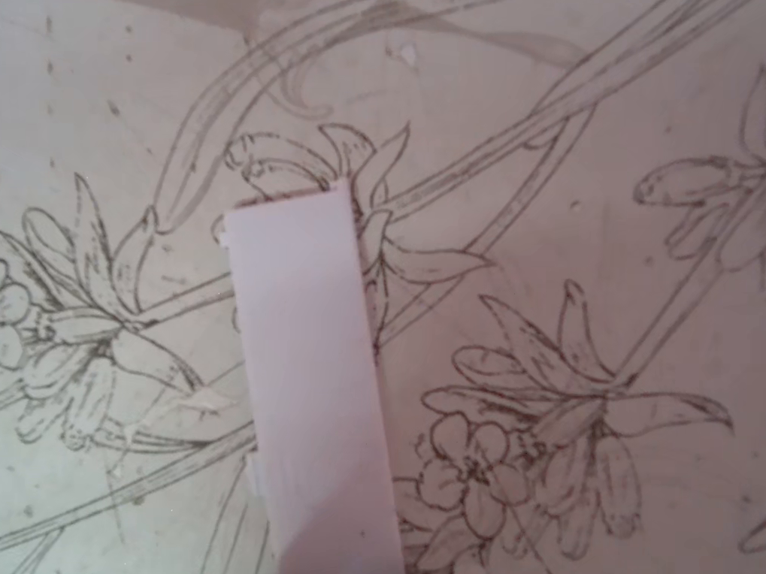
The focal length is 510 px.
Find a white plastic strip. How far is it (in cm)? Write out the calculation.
Pixel: (325, 478)
Opposite edges: (255, 473), (387, 455)
Span in the image = √((387 - 255)² + (473 - 455)²) = 133 px
Physical span ≈ 2.6 cm
Depth = focal length · physical span / span in the image = 510 · 2.6 / 133 = 10.0 cm
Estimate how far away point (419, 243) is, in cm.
9.6
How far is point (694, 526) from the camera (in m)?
0.093
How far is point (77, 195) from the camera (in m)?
0.102
